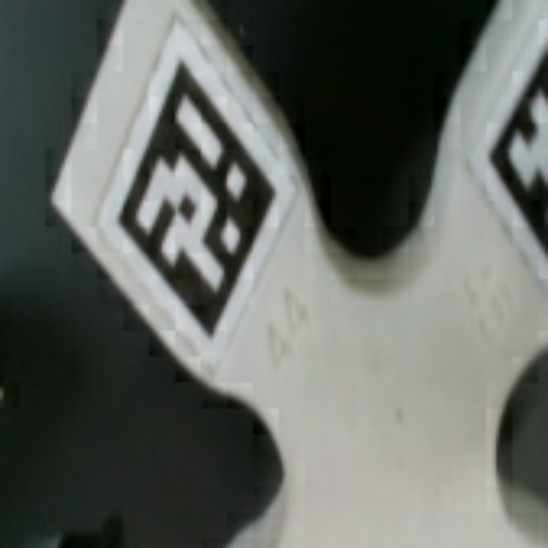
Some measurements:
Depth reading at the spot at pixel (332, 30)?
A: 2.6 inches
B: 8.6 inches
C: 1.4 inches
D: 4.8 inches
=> D
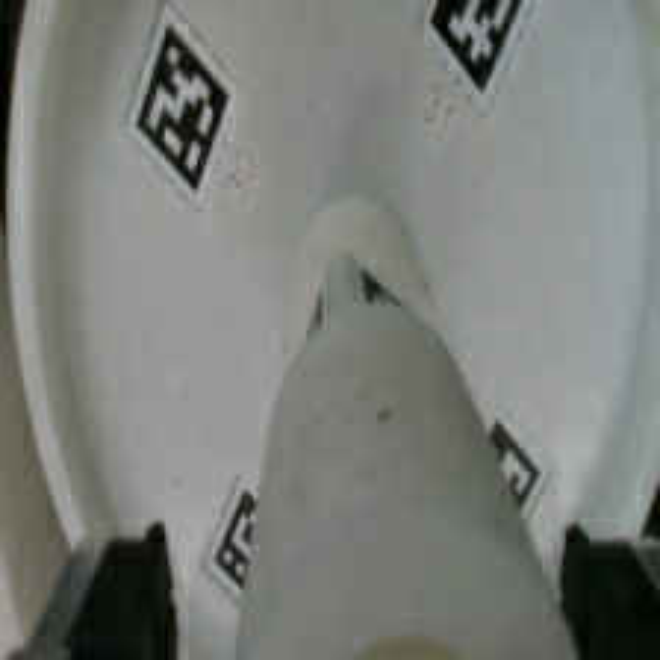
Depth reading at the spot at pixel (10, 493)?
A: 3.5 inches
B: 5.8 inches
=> B
